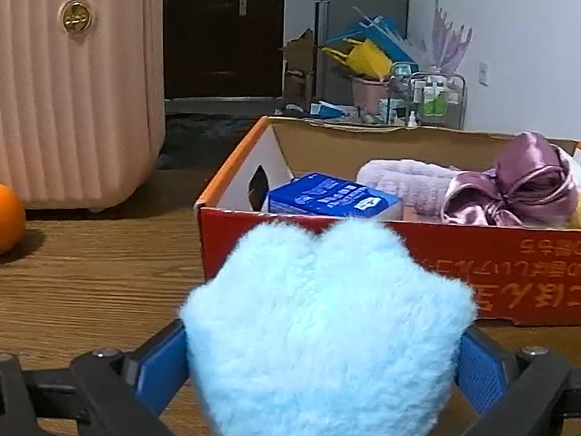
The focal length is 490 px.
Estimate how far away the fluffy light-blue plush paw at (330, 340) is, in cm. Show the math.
True size: about 7.5 cm
Opposite edges: (186, 343), (461, 338)
Apparent size = sqrt((461 - 186)^2 + (343 - 338)^2) = 275 px
Depth = focal length * true size / apparent size = 490 * 7.5 / 275 = 13.4 cm
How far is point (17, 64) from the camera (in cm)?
33.2
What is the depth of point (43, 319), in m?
0.267
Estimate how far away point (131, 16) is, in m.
0.349
